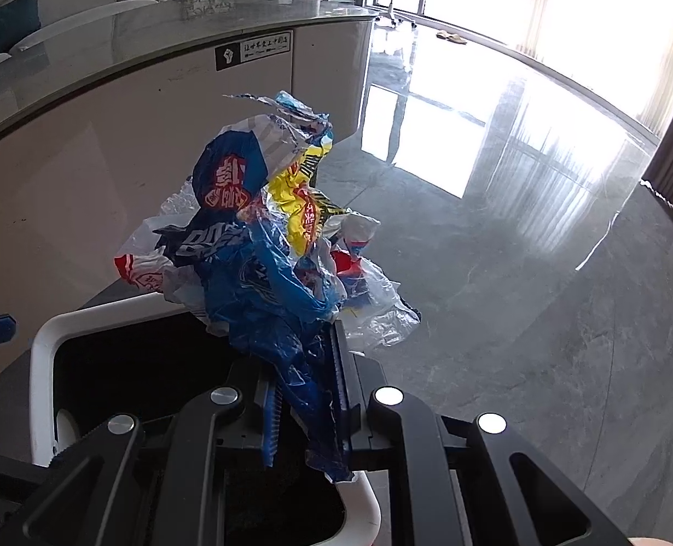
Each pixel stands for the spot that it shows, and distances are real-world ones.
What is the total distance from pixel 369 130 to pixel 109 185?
2.920 ft

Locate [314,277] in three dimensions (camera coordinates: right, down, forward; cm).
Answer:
(-0.7, 0.1, 10.0)

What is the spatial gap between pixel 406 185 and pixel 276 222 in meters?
0.773

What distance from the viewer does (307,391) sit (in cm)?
8.7

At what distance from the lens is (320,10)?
379 mm

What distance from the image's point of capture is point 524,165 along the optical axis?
1.013 m

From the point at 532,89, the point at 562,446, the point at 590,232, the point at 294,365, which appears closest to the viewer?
the point at 294,365

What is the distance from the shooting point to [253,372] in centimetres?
8.5

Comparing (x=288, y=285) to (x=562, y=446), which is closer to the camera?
(x=288, y=285)

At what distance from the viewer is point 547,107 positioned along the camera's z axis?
1610 millimetres

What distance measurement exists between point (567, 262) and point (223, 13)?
0.906 m

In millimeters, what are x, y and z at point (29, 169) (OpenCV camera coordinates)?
(-236, -77, 168)

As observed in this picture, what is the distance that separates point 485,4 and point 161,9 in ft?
11.837

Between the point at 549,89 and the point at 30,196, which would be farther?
the point at 549,89

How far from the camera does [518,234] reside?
2.482ft

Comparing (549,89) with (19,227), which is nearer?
(19,227)

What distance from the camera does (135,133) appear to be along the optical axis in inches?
9.45

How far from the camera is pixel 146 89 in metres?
0.221

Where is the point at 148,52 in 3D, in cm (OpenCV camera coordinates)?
(-16.3, -19.4, 21.4)

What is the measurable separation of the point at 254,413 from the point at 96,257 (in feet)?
0.996

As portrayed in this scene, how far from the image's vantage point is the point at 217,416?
6.7 cm

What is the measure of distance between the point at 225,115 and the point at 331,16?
0.201m

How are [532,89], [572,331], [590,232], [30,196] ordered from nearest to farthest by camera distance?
[30,196], [572,331], [590,232], [532,89]
